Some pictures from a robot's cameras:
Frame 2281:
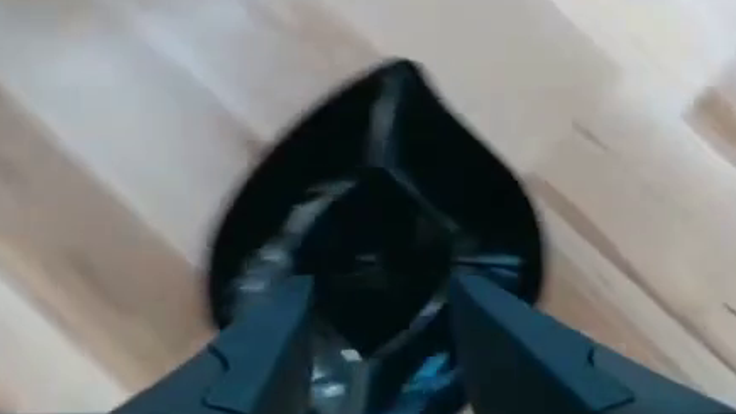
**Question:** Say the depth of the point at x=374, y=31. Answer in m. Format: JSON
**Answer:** {"estimate_m": 0.171}

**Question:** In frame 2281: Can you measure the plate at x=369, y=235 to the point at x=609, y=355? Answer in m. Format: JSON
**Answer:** {"estimate_m": 0.064}

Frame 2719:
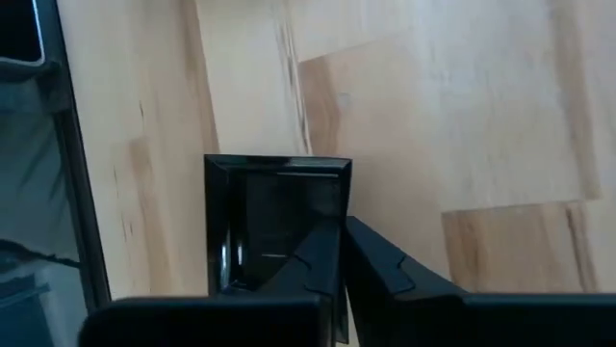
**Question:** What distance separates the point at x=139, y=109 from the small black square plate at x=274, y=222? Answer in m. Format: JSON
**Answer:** {"estimate_m": 0.101}

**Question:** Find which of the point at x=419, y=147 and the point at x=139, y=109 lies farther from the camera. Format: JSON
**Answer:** {"estimate": "point at x=139, y=109"}

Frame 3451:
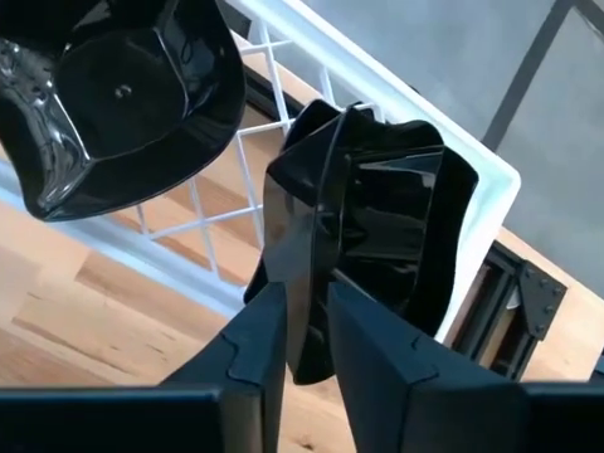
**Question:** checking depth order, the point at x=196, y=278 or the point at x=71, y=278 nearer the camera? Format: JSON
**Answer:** {"estimate": "point at x=196, y=278"}

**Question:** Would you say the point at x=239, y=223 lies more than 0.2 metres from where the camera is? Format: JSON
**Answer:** {"estimate": true}

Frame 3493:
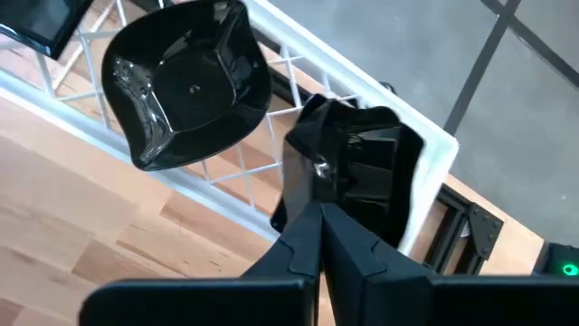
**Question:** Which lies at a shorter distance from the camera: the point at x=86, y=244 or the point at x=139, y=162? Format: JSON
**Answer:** {"estimate": "point at x=139, y=162"}

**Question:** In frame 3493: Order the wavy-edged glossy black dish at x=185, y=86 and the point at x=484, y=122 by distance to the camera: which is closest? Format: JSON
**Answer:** {"estimate": "wavy-edged glossy black dish at x=185, y=86"}

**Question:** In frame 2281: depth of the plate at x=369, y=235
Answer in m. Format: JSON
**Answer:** {"estimate_m": 0.126}

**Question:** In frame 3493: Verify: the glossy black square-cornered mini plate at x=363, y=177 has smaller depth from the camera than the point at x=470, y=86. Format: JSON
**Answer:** {"estimate": true}

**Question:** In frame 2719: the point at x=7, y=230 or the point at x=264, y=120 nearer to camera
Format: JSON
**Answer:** {"estimate": "point at x=264, y=120"}

